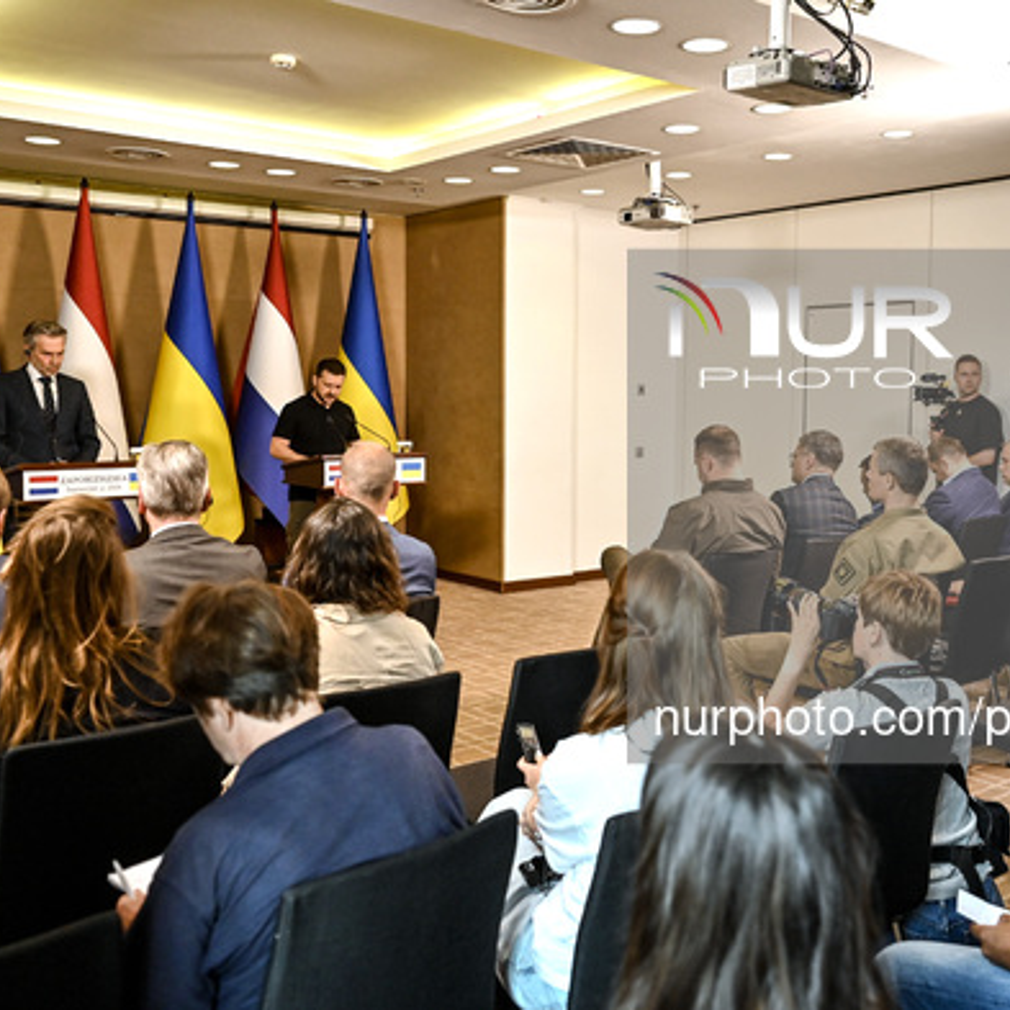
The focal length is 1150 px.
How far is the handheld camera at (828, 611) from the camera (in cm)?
464.1
